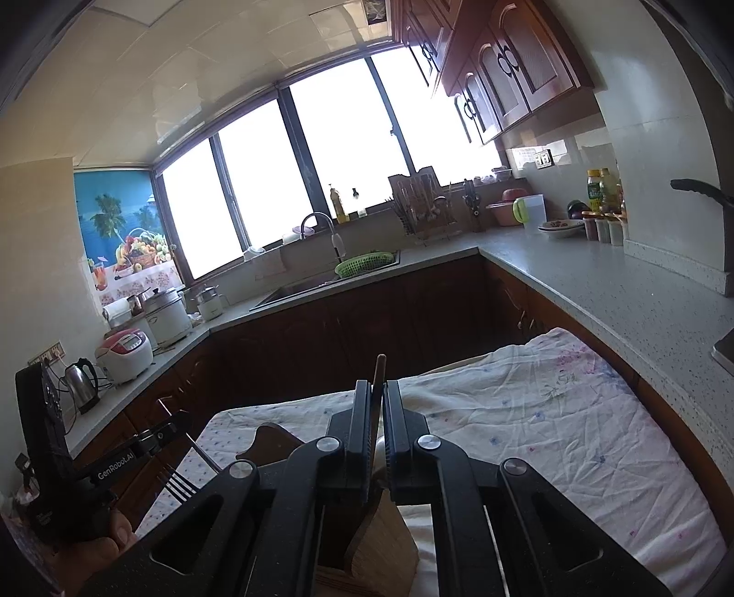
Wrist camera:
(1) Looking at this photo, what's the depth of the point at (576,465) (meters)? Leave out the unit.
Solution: 0.21
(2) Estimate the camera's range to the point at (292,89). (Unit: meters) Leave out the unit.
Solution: 1.51
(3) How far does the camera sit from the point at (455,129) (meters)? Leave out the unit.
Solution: 1.53
